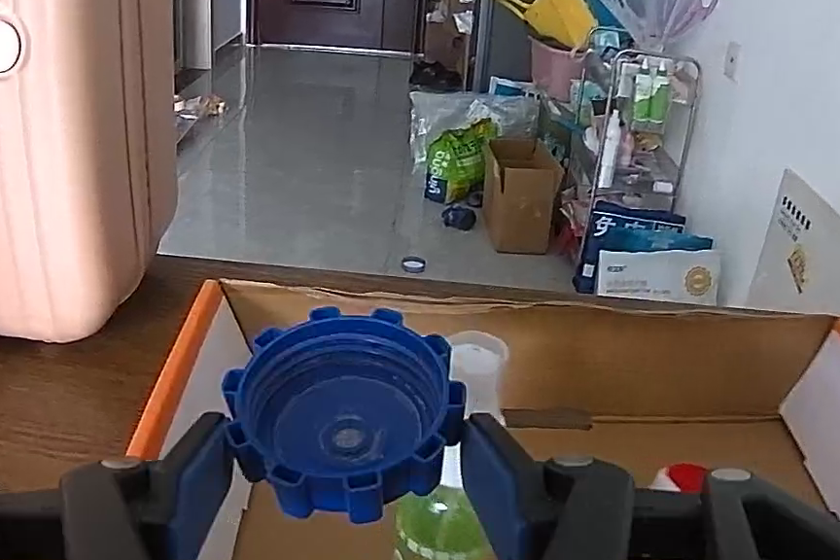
**Question:** how wide would u say the large blue ridged cap @ [345, 409] is
[mm] Roughly is fine.
**Answer:** 47

